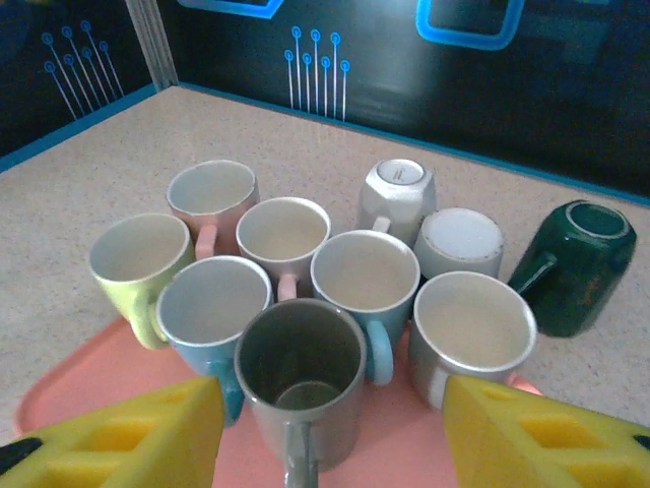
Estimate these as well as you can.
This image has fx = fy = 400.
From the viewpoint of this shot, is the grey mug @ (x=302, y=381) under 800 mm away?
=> Yes
